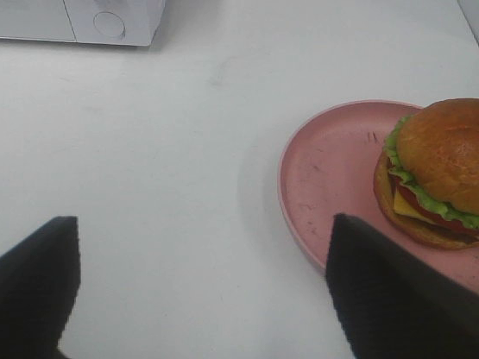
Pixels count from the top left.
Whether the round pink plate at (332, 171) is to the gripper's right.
Yes

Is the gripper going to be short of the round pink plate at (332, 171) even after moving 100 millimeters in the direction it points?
Yes

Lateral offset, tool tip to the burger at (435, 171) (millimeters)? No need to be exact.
177 millimeters right

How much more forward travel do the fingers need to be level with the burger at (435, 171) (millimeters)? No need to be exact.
188 millimeters

